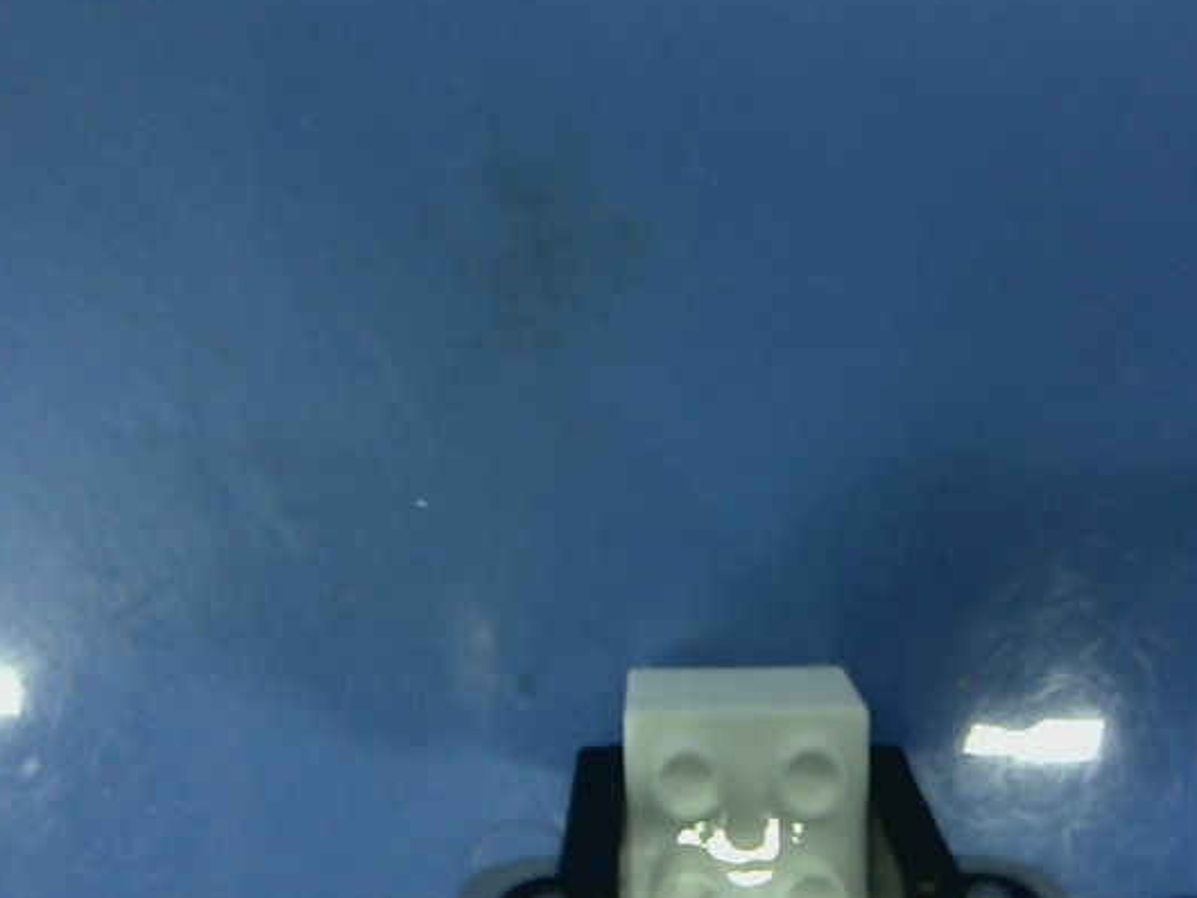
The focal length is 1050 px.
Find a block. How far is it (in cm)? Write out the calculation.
Location: (745, 761)
Edges: (627, 807), (865, 807)
Size in the image = 865 - 627 = 238 px
Actual size ≈ 3.2 cm
Distance = focal length * actual size / size in the image = 1050 * 3.2 / 238 = 14.1 cm
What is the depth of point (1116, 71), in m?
0.146
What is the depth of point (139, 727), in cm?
15.9
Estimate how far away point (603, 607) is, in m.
0.156
